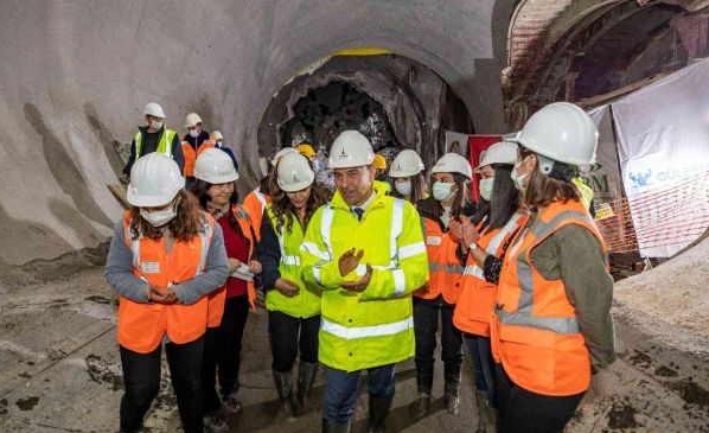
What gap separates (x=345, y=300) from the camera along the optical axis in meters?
2.32

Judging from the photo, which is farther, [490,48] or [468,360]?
[490,48]

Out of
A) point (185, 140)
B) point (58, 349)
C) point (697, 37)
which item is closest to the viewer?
point (58, 349)

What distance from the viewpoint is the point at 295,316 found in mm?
3062

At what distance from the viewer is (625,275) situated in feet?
24.6

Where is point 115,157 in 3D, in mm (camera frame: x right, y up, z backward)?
(-2715, 673, -5503)

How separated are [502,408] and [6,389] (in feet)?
8.33

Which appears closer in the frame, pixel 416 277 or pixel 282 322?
pixel 416 277

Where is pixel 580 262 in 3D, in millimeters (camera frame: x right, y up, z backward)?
(736, -151, -1598)

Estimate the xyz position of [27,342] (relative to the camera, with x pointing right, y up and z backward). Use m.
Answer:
(-2.04, -0.79, -3.02)

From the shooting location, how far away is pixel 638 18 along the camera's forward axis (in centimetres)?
936

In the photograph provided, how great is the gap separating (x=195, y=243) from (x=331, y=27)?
21.1 ft

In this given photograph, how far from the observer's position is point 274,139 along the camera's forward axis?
33.6ft

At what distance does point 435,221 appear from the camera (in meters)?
3.41

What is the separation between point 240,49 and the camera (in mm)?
6842

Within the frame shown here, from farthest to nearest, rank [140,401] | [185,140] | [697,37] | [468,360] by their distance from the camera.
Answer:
[697,37]
[185,140]
[468,360]
[140,401]

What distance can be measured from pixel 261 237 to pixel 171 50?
3732 millimetres

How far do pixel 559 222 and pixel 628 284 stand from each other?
337 centimetres

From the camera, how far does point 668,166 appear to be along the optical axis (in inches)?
244

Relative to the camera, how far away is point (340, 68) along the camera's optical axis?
10.2 m

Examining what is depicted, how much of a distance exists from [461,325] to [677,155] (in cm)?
505

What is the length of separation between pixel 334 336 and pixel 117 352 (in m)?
1.70

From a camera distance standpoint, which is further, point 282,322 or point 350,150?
point 282,322
